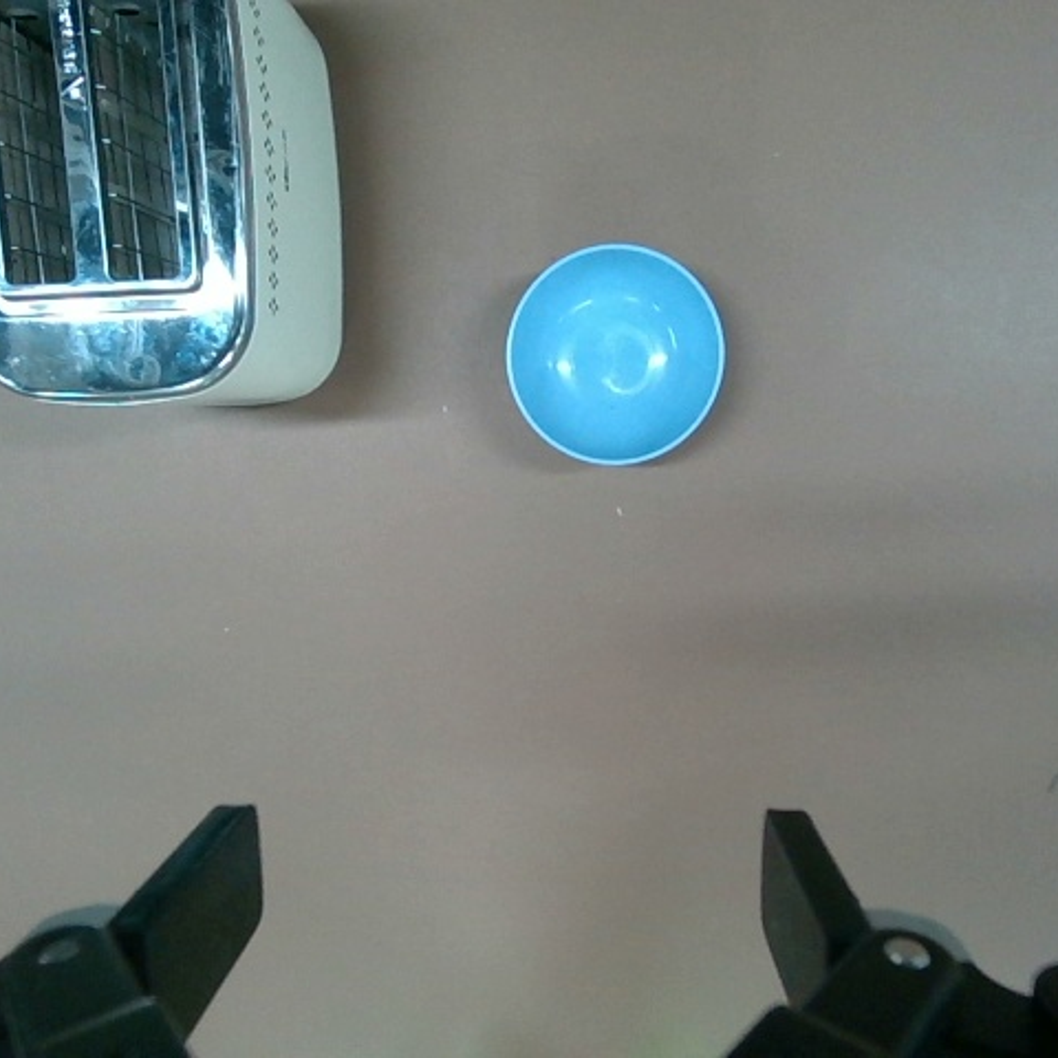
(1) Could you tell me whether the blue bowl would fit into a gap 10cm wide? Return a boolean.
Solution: false
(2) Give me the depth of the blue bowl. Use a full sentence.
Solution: From the lens, the blue bowl is about 56.3cm away.
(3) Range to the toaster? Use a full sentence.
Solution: The toaster lies at roughly 44.2cm from the camera.
